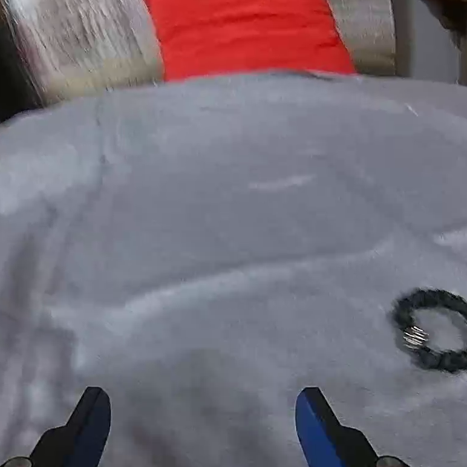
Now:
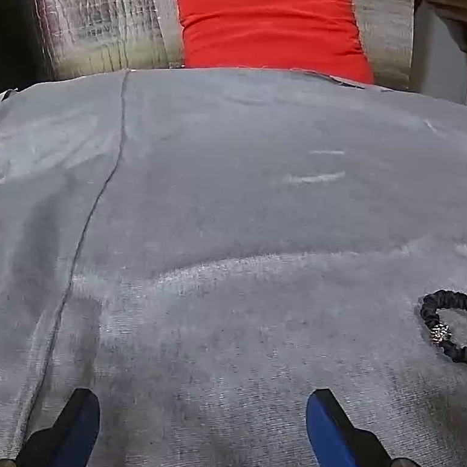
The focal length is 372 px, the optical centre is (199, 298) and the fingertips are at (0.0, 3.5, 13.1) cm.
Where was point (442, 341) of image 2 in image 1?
[418, 348]
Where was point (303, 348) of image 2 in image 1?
[268, 365]
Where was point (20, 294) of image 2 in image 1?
out of view
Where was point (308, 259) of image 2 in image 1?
[275, 270]
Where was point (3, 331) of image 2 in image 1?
out of view
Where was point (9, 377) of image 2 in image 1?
out of view
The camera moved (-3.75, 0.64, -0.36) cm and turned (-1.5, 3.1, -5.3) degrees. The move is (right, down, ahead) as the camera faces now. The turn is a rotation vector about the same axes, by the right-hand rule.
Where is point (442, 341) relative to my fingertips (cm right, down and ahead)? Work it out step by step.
In image 1: (418, 348)
Lens distortion: too large to triangulate
Depth ~ 18.2 cm
Right of the camera ~ 14.2 cm
Down from the camera ~ 2.5 cm
Offset = (right, down, depth) - fingertips = (14.2, 2.5, 18.2) - (0.0, 3.5, 13.1) = (14.2, -1.0, 5.1) cm
If I closed now, would that point be between the fingertips? no
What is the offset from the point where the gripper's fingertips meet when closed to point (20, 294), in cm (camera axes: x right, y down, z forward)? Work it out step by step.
In image 1: out of view, so can't triangulate
Depth ~ 26.1 cm
Right of the camera ~ -13.6 cm
Down from the camera ~ -0.3 cm
Offset = (right, down, depth) - fingertips = (-13.6, -0.3, 26.1) - (0.0, 3.5, 13.1) = (-13.6, -3.8, 13.0) cm
If I closed now, would that point be between the fingertips? no
